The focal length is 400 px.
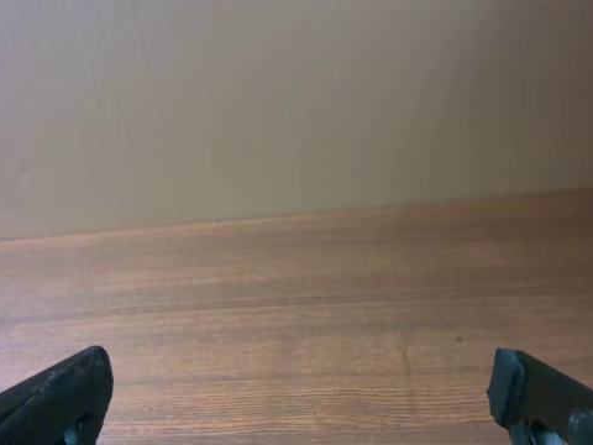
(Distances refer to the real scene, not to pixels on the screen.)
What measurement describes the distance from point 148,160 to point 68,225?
0.19m

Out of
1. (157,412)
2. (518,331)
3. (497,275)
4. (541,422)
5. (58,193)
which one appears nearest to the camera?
(541,422)

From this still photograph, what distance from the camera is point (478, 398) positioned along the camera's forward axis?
293mm

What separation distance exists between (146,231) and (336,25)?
1.362 ft

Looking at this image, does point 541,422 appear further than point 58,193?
No

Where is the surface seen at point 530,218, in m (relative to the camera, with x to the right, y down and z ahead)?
(0.319, -0.006, 0.535)

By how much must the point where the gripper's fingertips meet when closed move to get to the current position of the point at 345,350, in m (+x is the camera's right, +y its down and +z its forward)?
(0.041, 0.079, 0.260)

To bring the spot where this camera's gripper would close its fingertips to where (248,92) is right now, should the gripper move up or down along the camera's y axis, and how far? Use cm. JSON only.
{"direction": "up", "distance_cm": 21.6}

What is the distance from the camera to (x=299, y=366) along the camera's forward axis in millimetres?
344

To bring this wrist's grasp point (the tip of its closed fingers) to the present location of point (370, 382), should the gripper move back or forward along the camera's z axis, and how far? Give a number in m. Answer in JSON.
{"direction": "forward", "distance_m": 0.225}

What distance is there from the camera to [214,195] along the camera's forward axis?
0.63 metres

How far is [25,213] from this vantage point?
0.66m

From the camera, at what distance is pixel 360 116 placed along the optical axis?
0.57 meters

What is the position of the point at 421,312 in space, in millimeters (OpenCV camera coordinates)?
(123, 88, 388)

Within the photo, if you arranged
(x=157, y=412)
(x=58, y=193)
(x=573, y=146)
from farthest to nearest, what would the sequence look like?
1. (x=58, y=193)
2. (x=573, y=146)
3. (x=157, y=412)

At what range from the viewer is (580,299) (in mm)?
375

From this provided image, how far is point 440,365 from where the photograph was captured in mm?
327

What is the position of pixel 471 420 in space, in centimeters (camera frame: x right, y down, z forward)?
(12.3, 14.0, 27.8)

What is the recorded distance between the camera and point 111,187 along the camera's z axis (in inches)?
24.84

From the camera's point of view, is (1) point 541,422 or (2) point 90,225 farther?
(2) point 90,225

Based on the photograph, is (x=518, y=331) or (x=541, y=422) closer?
(x=541, y=422)

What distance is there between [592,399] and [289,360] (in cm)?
30.5

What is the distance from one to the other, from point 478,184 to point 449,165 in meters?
0.06

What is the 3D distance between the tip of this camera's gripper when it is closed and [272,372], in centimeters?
26.6

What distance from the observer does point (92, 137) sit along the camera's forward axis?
596 mm

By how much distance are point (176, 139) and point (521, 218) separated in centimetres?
50.2

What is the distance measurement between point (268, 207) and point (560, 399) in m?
0.58
